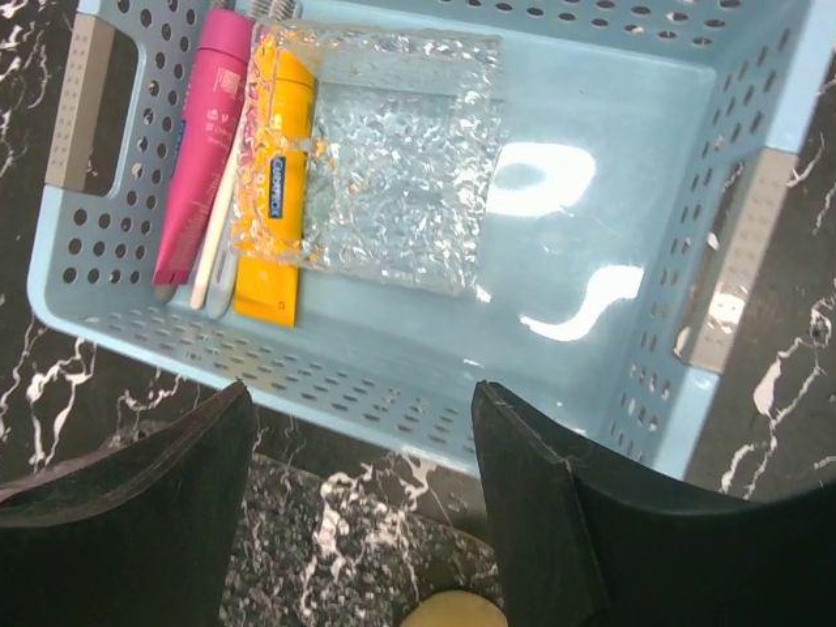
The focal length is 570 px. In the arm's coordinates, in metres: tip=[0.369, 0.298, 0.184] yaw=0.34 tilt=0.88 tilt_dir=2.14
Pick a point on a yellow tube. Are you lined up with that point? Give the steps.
Yellow tube: at (267, 280)
Spot straight below the gripper: (433, 344)
Gap right in the image ≈ -0.091 m
Gap up in the image ≈ 0.036 m
Image right, in the arm's axes = (cos(yaw), sin(yaw)) = (cos(0.34), sin(0.34)) = (0.943, 0.333)
Image up, in the arm's axes = (-sin(yaw), cos(yaw)) = (-0.333, 0.943)
Move = gap right · image right + gap up · image up = -0.091 · (0.943, 0.333) + 0.036 · (-0.333, 0.943) = (-0.098, 0.004) m
New position = tip + move = (0.369, 0.298) + (-0.098, 0.004) = (0.271, 0.302) m
Distance to move = √((-0.098)² + 0.004²) = 0.098 m
Lined up (within 0.02 m)? 0.098 ≥ 0.02, so no
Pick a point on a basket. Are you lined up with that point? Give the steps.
Basket: at (660, 94)
Spot straight below the gripper: (433, 344)
Gap right in the image ≈ 0.111 m
Gap up in the image ≈ 0.122 m
Image right, in the arm's axes = (cos(yaw), sin(yaw)) = (cos(0.34), sin(0.34)) = (0.943, 0.333)
Image up, in the arm's axes = (-sin(yaw), cos(yaw)) = (-0.333, 0.943)
Move = gap right · image right + gap up · image up = 0.111 · (0.943, 0.333) + 0.122 · (-0.333, 0.943) = (0.064, 0.152) m
New position = tip + move = (0.369, 0.298) + (0.064, 0.152) = (0.433, 0.450) m
Distance to move = √(0.064² + 0.152²) = 0.165 m
Lined up (within 0.02 m)? 0.165 ≥ 0.02, so no
